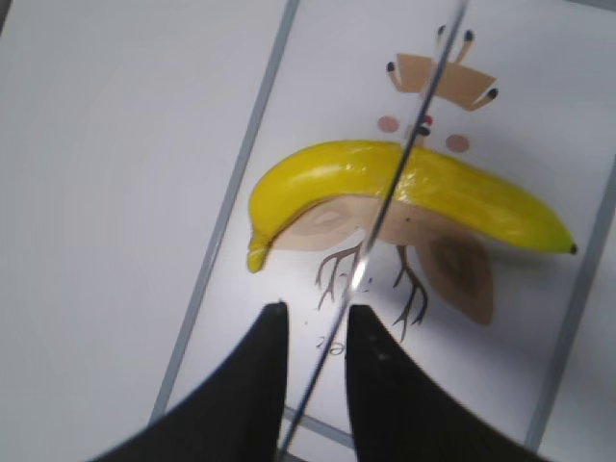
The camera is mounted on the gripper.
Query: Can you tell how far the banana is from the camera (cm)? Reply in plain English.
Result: Maybe 26.7 centimetres.
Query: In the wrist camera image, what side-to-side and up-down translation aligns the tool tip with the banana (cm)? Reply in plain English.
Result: It needs 0.3 centimetres right and 0.3 centimetres up.
